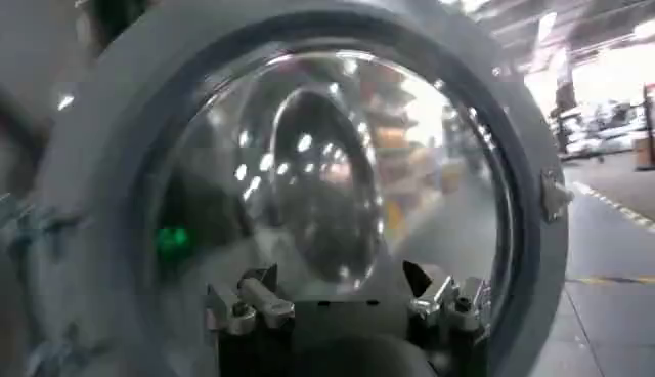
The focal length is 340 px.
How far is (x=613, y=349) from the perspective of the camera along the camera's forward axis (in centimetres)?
58.5

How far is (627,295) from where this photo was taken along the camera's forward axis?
0.730 meters

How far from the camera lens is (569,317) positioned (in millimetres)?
704

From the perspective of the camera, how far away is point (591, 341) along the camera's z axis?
0.616 m

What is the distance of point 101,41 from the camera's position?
16.53 inches

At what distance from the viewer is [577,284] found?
32.45 inches

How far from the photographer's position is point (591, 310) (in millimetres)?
705

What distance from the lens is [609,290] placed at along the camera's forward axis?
764mm
